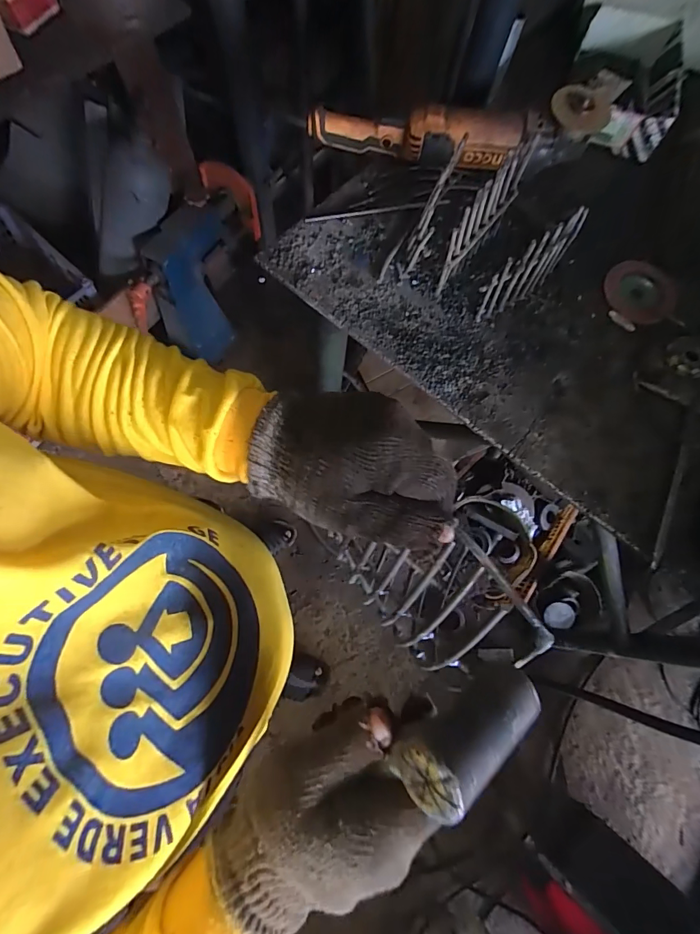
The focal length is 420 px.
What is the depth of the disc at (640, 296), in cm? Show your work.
Edge pixels: (602, 293), (677, 293)
Real size ≈ 10.1 cm
Size in pixels = 677 − 602 = 75 px
Distance = focal length × real size / size in pixels = 420 × 10.1 / 75 = 56.6 cm
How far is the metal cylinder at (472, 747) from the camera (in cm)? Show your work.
Edge pixels: (522, 670), (418, 808)
Real size ≈ 7.4 cm
Size in pixels = √((522 − 418)² + (808 − 670)²) = 173 px
Distance = focal length × real size / size in pixels = 420 × 7.4 / 173 = 18.0 cm
